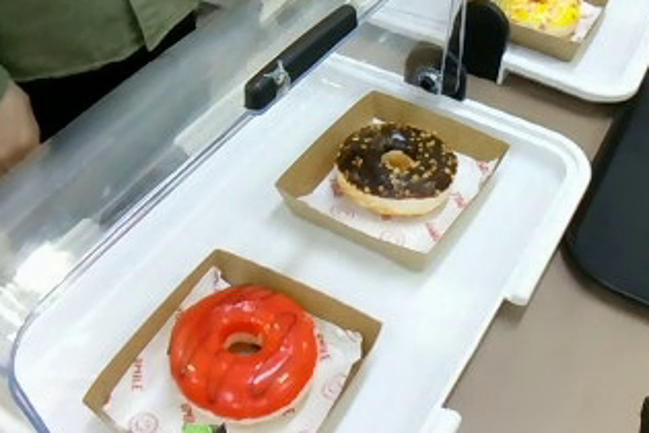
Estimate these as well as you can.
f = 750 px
**Test: the red donut seen at (252, 380) width greater than 15 cm?**
No

**Distance of the red donut seen at (252, 380) from the lens? Report lengths in centimetres.**
Roughly 42.2 cm from the viewpoint.

**what's the real distance the red donut seen at (252, 380) to the yellow donut seen at (540, 3)
Report lengths in centimetres.**
roughly 52.5 cm

**Could you estimate how far the yellow donut seen at (540, 3) is from the camera? Report lengths in centimetres.**
About 76.2 cm.

